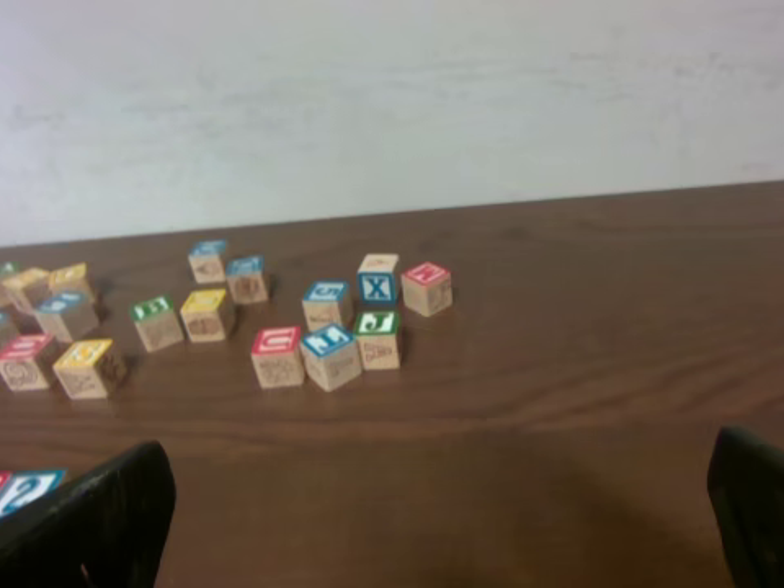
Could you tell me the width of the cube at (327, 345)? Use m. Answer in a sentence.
I'd put it at 0.037 m.
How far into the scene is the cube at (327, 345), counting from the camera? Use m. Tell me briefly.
Close to 0.359 m.
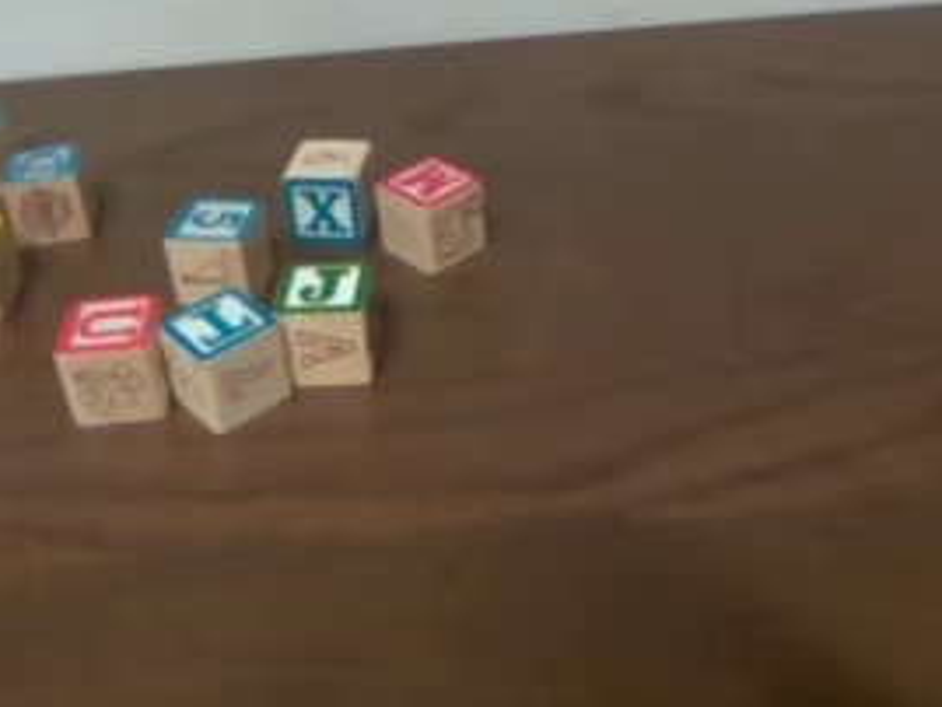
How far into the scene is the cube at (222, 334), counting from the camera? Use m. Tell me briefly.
Close to 0.356 m.
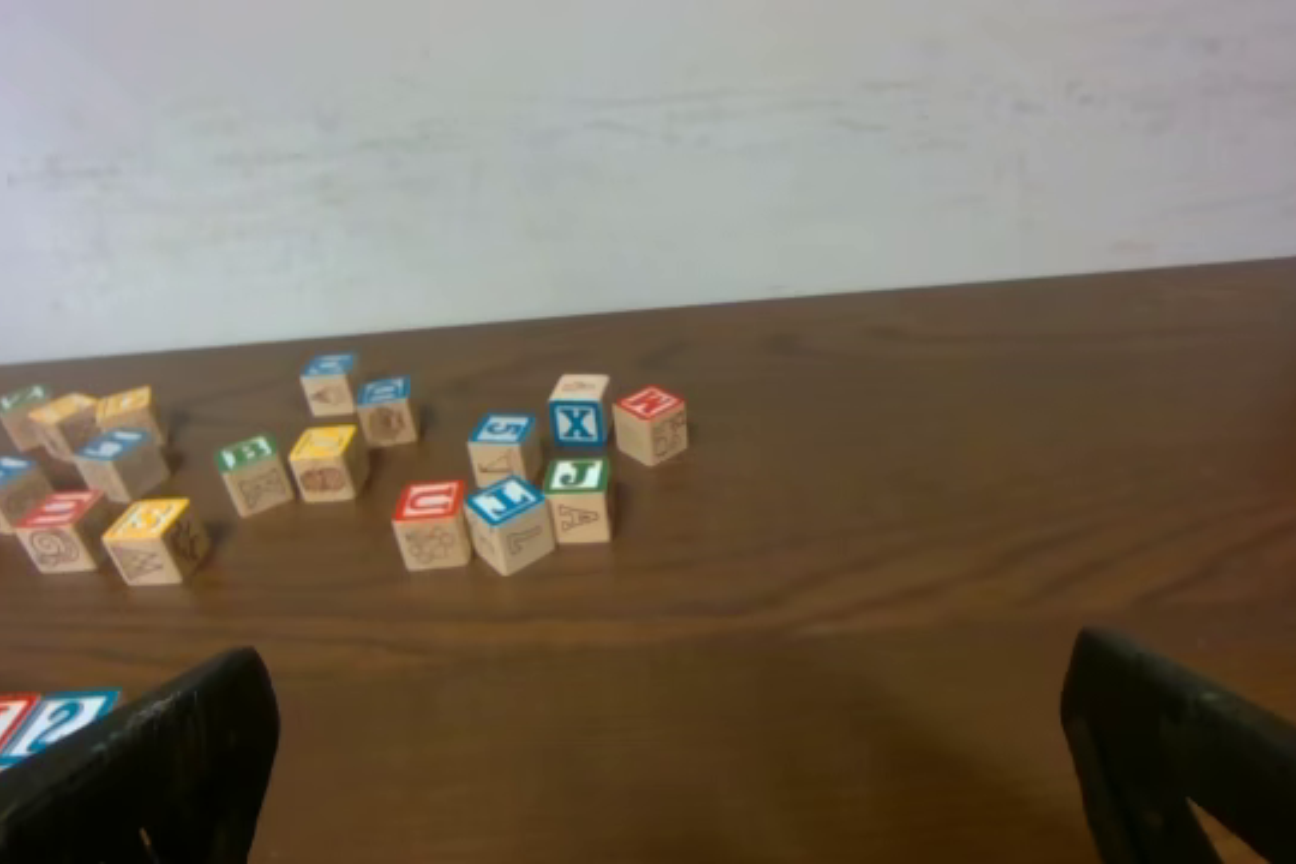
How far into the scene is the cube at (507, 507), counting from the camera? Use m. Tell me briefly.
Close to 0.356 m.
